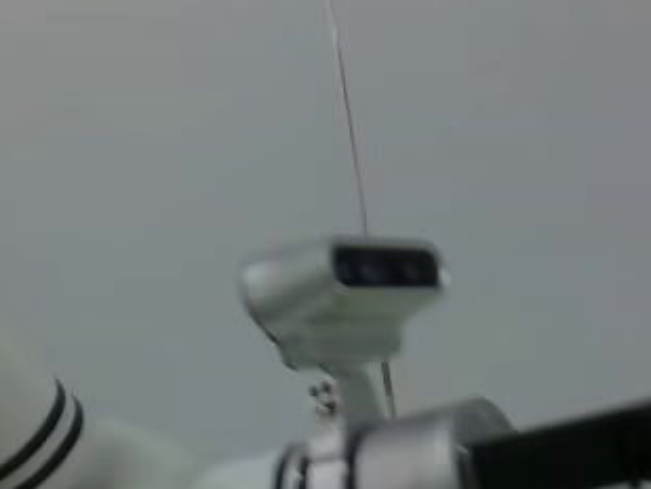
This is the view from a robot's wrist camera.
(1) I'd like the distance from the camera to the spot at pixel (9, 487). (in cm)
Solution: That's 54.8cm.
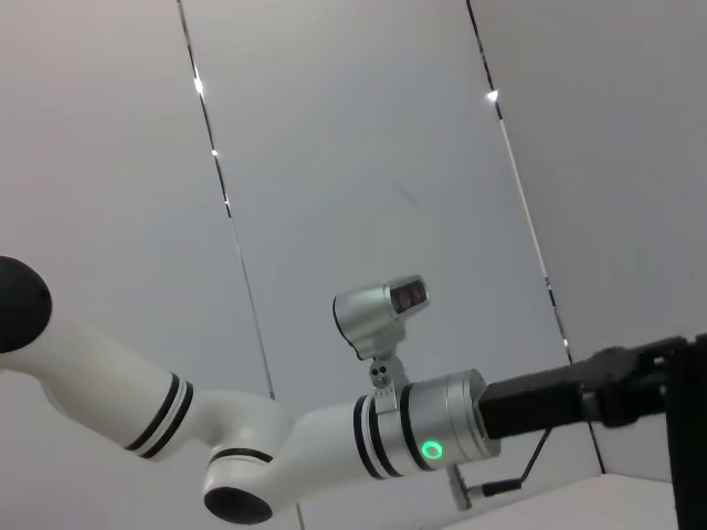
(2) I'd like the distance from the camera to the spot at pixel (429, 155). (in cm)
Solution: That's 94.0cm.
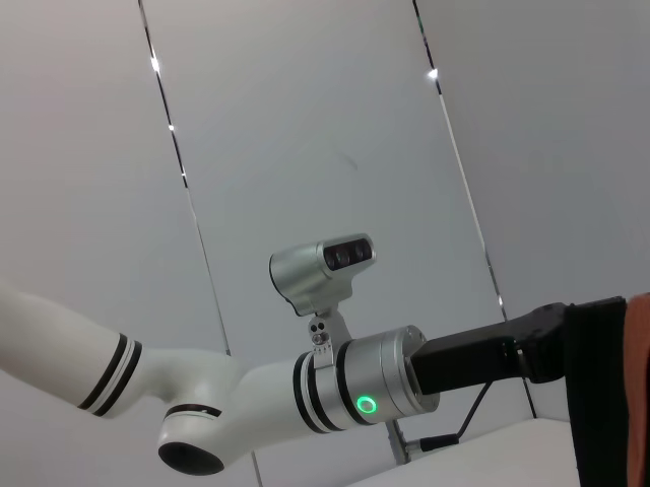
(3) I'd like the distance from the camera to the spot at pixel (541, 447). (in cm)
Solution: That's 82.2cm.
